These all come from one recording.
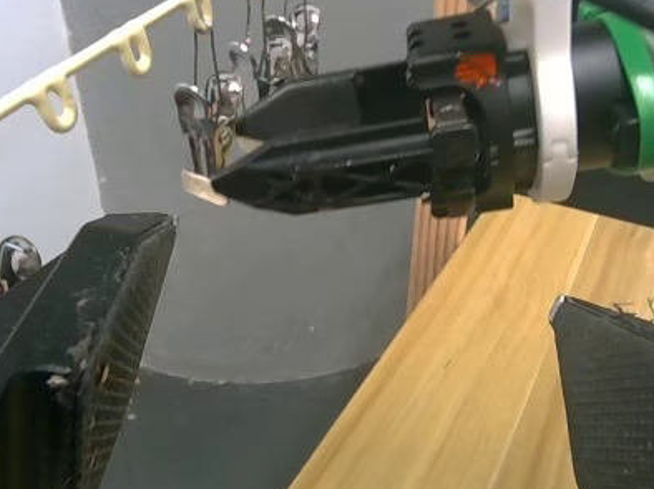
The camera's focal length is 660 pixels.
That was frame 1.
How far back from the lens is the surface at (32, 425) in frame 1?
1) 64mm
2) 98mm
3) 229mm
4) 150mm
1
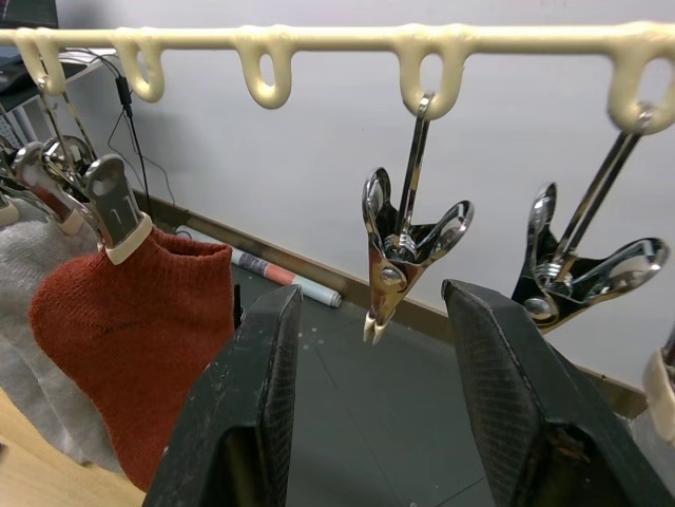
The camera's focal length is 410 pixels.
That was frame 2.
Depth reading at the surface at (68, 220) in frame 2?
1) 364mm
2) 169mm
2
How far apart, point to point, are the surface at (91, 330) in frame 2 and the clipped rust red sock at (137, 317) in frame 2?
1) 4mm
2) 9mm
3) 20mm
3
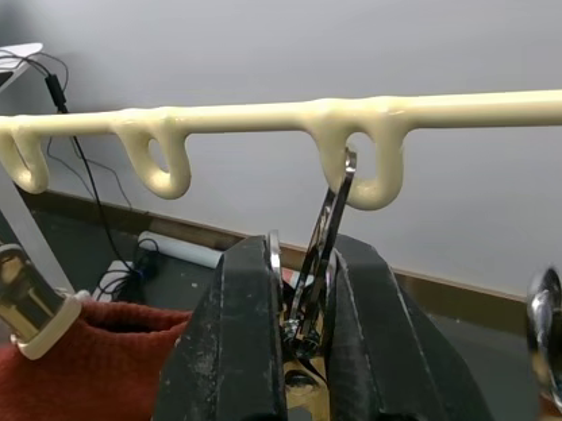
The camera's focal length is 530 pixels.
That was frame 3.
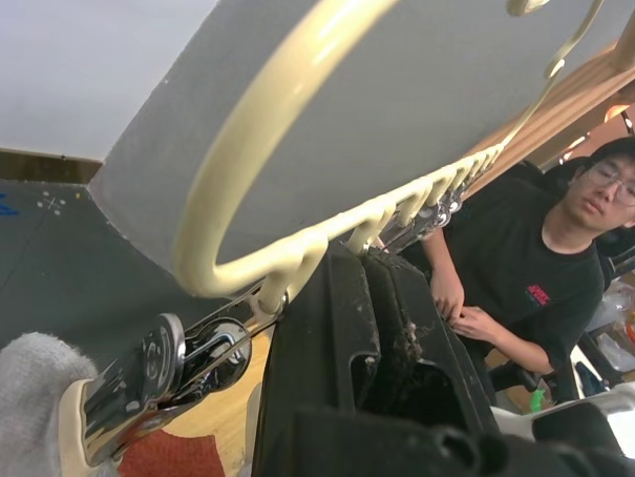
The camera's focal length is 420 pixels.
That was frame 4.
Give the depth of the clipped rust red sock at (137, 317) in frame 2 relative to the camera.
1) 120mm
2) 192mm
2
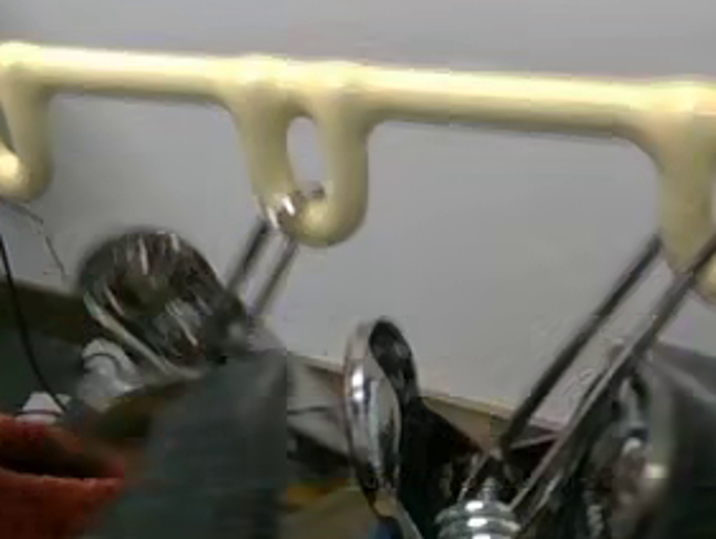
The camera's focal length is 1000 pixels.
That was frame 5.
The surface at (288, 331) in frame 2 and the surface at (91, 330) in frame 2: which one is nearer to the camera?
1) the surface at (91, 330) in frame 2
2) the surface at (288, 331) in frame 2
2
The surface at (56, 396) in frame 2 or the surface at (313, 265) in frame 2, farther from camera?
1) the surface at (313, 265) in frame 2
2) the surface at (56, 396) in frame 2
1
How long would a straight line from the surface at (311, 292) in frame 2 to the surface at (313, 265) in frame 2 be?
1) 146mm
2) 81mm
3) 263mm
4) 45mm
2
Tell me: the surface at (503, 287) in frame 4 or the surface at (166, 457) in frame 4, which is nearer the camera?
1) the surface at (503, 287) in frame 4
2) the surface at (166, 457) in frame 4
2
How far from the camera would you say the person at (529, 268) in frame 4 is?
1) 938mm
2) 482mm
1
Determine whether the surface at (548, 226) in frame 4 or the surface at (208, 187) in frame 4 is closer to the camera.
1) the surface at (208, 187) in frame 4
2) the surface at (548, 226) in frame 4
1
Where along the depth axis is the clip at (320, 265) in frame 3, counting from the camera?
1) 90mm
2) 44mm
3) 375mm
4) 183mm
1
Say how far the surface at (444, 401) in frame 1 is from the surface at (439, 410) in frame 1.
7mm
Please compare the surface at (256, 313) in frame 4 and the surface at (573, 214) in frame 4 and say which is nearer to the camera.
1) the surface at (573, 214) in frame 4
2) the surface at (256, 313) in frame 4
2
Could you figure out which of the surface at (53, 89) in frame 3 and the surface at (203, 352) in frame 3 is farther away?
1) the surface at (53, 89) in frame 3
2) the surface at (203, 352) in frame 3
1
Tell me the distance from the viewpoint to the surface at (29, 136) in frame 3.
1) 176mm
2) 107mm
2
